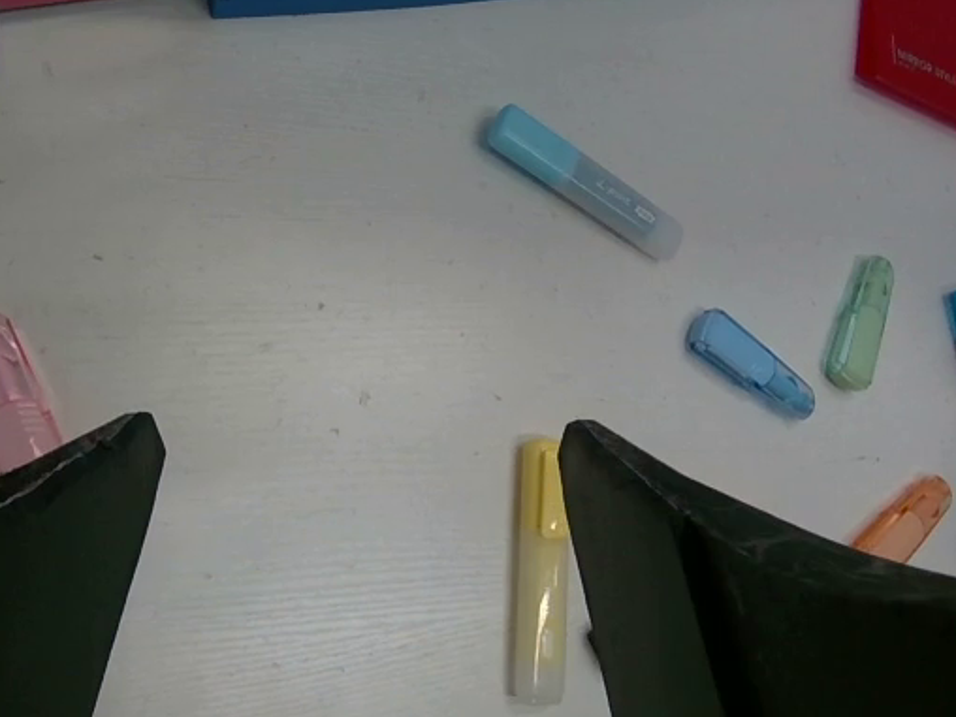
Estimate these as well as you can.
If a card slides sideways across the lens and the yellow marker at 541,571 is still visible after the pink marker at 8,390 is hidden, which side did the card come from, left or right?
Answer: left
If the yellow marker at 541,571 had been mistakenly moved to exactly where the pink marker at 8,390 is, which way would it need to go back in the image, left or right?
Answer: right
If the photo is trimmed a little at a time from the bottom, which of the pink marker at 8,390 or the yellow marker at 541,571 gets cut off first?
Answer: the yellow marker
